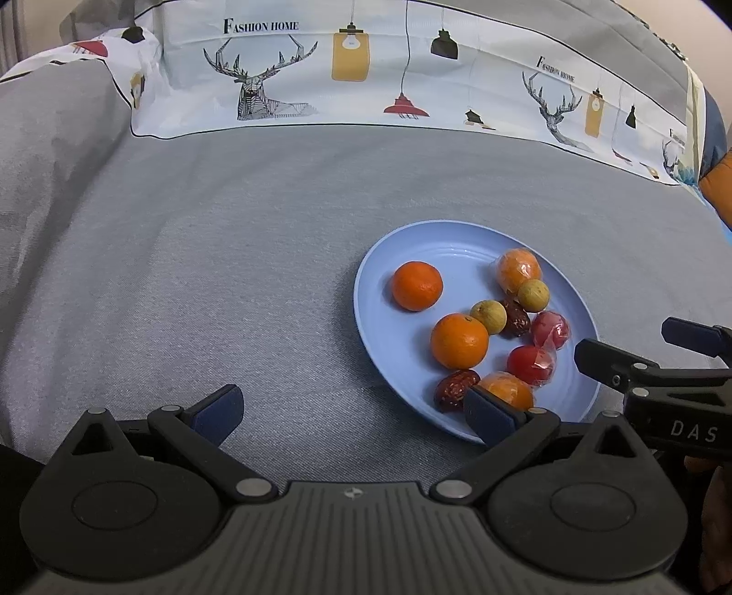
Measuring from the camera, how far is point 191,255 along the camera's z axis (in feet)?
0.822

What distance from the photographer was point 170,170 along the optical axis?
1.092ft

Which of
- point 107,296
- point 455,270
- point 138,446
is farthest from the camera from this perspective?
point 455,270

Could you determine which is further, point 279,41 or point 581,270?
point 279,41

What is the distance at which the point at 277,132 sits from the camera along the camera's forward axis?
414 millimetres

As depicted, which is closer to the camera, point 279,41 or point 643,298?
point 643,298

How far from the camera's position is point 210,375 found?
193mm

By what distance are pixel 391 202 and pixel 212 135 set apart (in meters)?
0.277

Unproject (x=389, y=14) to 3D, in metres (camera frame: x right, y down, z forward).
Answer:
(0.057, -0.513, 0.432)

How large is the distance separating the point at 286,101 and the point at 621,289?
54.3 centimetres

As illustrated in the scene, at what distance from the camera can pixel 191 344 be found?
0.204 metres

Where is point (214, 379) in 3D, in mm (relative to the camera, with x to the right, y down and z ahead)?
(-87, 44, 192)

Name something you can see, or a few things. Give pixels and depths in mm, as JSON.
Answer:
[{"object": "light blue plate", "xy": [394, 256], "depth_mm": 263}]

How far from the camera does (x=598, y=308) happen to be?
0.278 m

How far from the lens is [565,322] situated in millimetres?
228

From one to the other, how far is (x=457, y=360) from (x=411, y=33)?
0.573m

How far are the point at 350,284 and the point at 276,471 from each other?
0.146 metres

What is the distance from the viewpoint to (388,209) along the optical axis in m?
0.327
